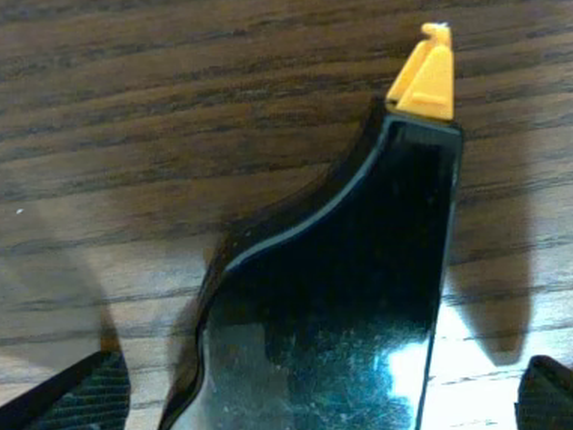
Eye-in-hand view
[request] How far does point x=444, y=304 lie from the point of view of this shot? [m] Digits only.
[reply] 0.091
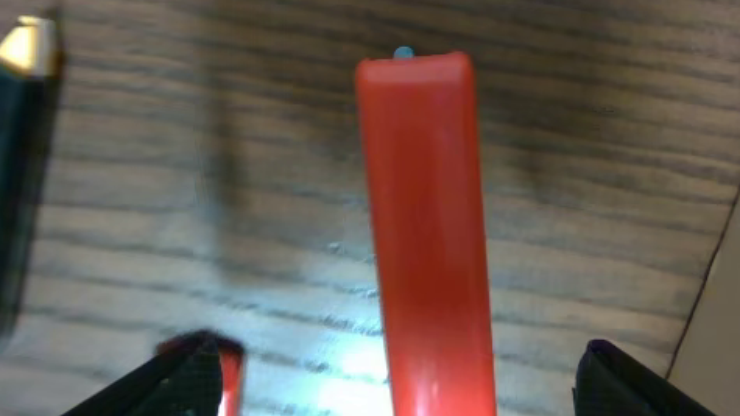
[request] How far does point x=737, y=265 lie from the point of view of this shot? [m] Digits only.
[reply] 0.125
